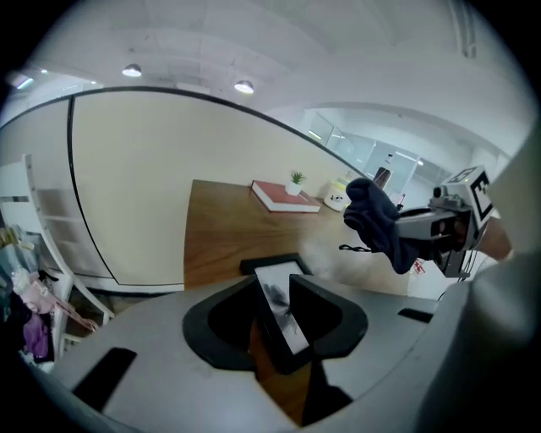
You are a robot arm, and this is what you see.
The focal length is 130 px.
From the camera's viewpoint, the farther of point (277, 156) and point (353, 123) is point (353, 123).
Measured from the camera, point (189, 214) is 24.4 centimeters away.
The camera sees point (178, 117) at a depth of 26.6 centimeters.
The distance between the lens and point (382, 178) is 127.1 centimeters.
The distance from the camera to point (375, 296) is 4.8 centimeters.
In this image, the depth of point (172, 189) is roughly 36.7 centimeters.
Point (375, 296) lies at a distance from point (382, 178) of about 184.8 centimeters.
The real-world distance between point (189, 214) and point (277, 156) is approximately 38.7 centimeters.
